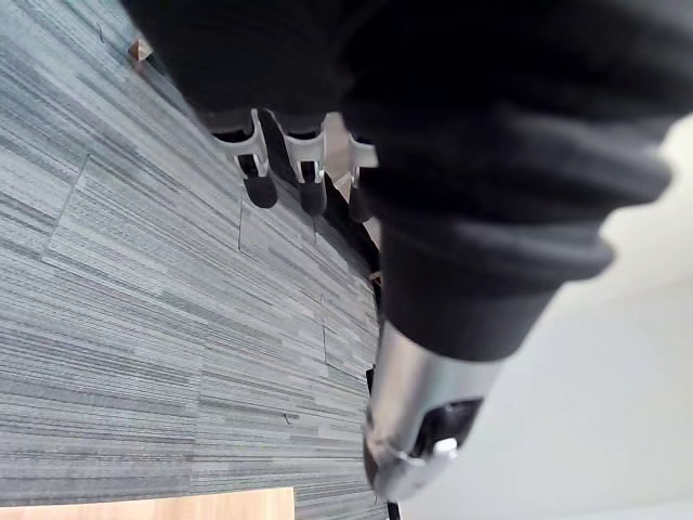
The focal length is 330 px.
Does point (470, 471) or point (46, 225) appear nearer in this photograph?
point (46, 225)

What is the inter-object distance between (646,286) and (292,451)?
1285 mm

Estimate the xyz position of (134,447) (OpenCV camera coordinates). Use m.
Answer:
(-0.394, 0.317, 0.584)

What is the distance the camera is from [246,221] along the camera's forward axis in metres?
1.13

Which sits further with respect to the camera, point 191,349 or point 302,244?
point 302,244

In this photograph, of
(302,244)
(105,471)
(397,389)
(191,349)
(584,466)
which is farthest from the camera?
(302,244)

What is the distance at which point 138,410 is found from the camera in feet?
2.01

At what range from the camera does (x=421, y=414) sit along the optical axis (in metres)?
0.10

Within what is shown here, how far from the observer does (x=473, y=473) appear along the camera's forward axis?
1172 millimetres

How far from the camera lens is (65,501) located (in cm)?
47.4

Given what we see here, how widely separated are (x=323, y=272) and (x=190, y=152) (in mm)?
729

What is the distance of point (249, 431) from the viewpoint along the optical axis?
82.2cm

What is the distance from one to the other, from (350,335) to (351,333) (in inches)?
0.55

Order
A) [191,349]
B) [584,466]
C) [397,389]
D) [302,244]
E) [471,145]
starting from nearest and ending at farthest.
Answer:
[471,145] < [397,389] < [191,349] < [584,466] < [302,244]

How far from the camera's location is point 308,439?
1004 millimetres

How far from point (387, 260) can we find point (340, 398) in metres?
1.28

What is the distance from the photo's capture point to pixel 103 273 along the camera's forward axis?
25.56 inches

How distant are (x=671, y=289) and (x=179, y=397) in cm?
150.4

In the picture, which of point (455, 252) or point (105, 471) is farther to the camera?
point (105, 471)

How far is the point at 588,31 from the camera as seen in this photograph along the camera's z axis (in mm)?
42

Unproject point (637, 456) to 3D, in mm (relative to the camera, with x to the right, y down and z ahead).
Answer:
(868, 565, 979)

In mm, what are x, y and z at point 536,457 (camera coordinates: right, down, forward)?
(618, 628, 1096)

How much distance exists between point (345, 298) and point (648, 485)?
124.9cm
